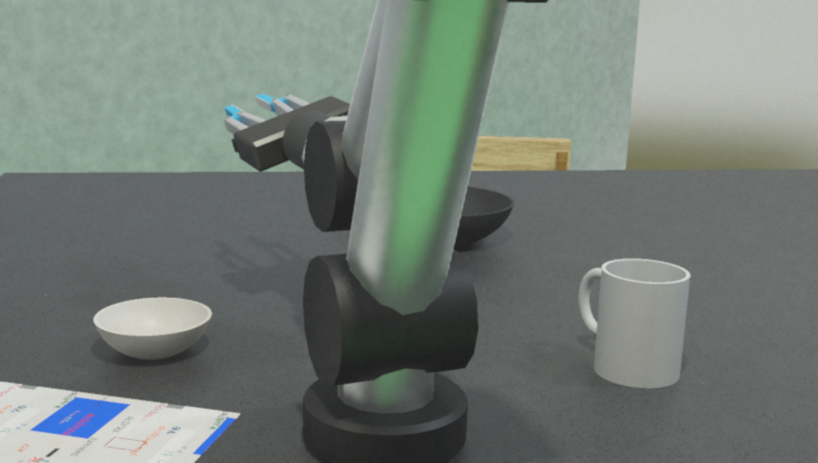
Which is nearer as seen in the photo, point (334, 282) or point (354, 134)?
point (334, 282)

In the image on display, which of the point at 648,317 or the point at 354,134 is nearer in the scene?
the point at 354,134

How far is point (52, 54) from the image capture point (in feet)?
11.380

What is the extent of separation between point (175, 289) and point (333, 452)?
42.6 centimetres

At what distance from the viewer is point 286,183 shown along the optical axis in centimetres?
157.5

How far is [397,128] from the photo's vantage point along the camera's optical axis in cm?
57.3

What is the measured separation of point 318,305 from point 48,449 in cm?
21.2

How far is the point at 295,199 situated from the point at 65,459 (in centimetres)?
83.0

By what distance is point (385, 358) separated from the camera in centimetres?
64.7

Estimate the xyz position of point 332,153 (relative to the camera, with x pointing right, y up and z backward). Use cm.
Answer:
(-5.9, 6.0, -76.0)

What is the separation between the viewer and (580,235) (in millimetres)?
1301

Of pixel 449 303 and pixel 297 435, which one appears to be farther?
pixel 297 435

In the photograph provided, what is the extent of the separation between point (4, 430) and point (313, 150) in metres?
0.315

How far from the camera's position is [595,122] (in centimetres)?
575.0

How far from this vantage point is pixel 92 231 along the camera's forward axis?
1248 millimetres

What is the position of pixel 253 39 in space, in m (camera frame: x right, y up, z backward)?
(-0.639, 0.789, -4.025)

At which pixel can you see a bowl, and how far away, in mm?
(152, 322), 893 mm

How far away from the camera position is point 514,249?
1.225 m
